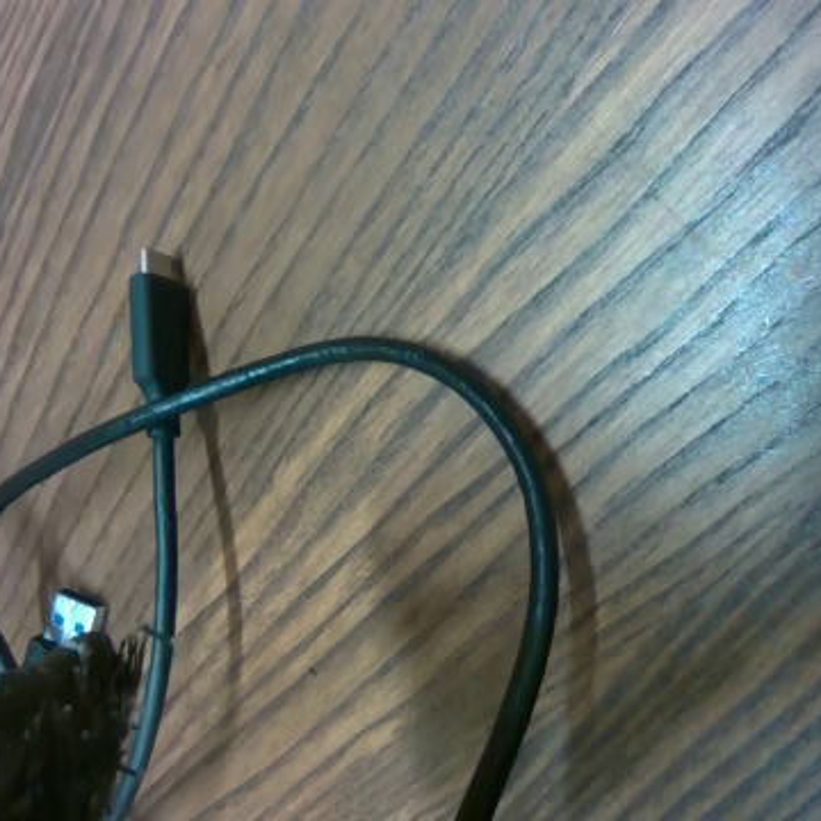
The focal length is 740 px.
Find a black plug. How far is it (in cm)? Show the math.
Pixel: (160, 297)
Edge pixels: (160, 254), (160, 397)
Apparent span = 397 - 254 = 143 px
Physical span ≈ 3.2 cm
Depth = focal length * physical span / apparent span = 740 * 3.2 / 143 = 16.6 cm
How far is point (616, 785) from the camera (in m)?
0.128
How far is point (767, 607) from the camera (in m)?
0.115
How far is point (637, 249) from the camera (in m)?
0.120
